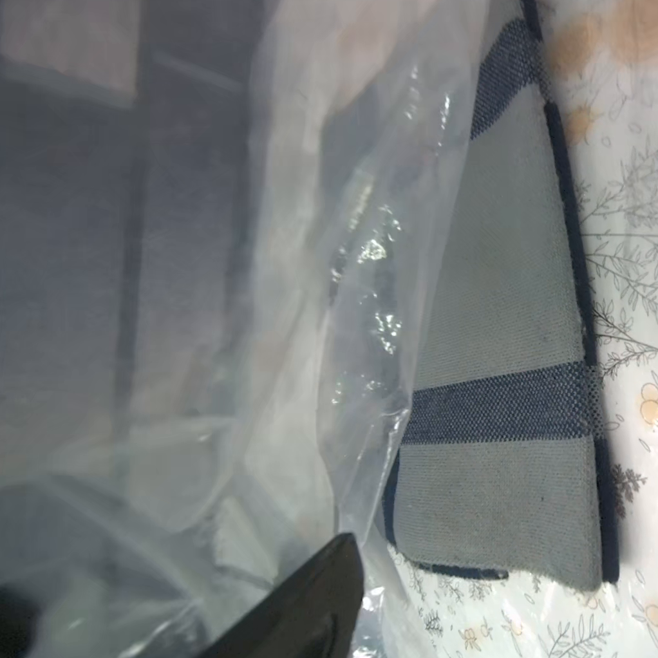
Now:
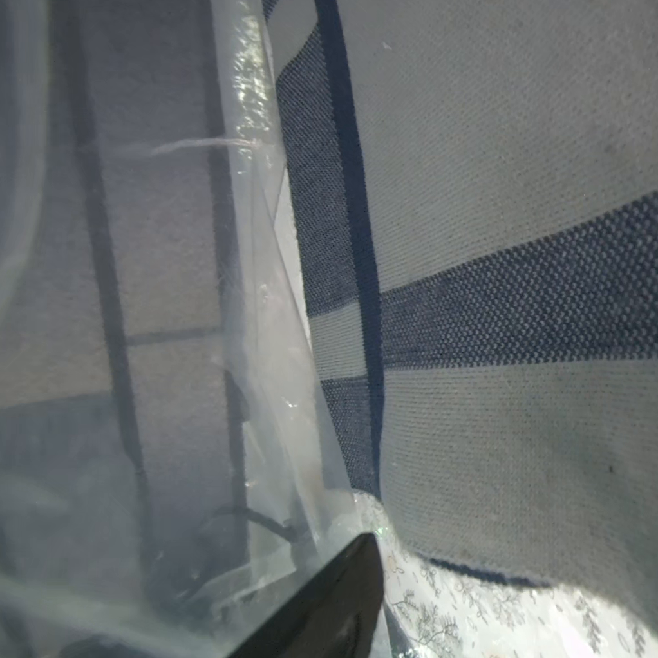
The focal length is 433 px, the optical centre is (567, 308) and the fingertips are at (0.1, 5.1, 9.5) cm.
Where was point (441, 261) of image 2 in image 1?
[449, 378]
